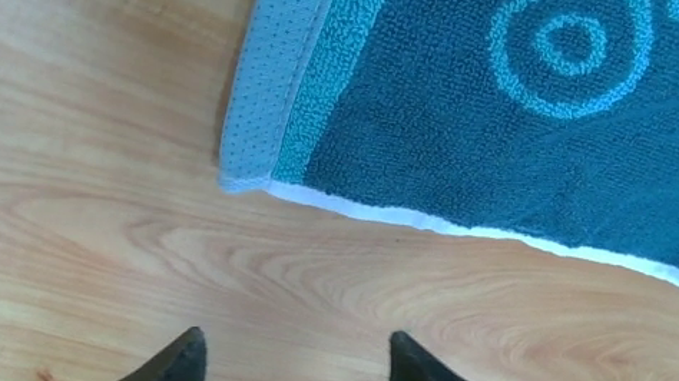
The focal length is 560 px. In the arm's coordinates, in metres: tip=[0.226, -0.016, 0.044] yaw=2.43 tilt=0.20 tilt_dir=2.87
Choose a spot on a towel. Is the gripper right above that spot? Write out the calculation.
Towel: pixel (527, 80)
Where the gripper would land: (275, 247)
Error right in the picture ≈ 0.066 m
Error up in the picture ≈ 0.053 m
Picture right, in the arm's axes = (cos(yaw), sin(yaw)) = (cos(2.43), sin(2.43)) = (-0.757, 0.653)
Picture up, in the arm's axes = (-sin(yaw), cos(yaw)) = (-0.653, -0.757)
Move = error right * picture right + error up * picture up = 0.066 * (-0.757, 0.653) + 0.053 * (-0.653, -0.757) = (-0.085, 0.003) m
Goal = tip + move = (0.226, -0.016) + (-0.085, 0.003) = (0.141, -0.013) m
Distance to move = sqrt((-0.085)^2 + 0.003^2) = 0.085 m
Lined up (within 0.02 m)? 0.085 >= 0.02, so no
